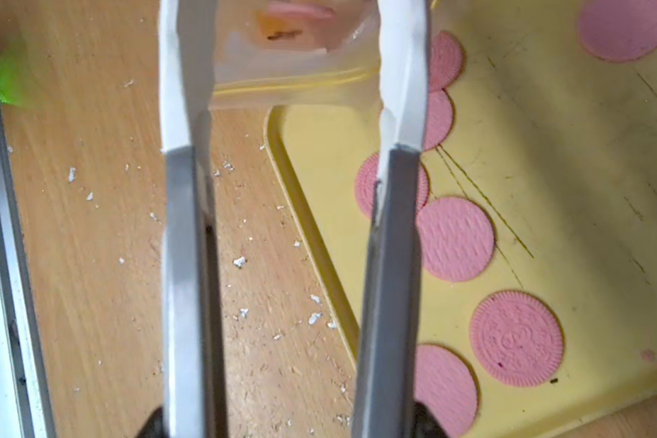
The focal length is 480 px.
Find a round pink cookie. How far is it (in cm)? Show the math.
Location: (517, 332)
Endpoints: (486, 369), (547, 308)
Span in the image = √((547 - 486)² + (369 - 308)²) = 86 px
Physical span ≈ 4.2 cm
Distance from the camera = focal length · physical span / span in the image = 480 · 4.2 / 86 = 23.4 cm
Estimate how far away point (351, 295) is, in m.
0.272
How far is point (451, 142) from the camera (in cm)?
27.9
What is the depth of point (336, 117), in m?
0.304
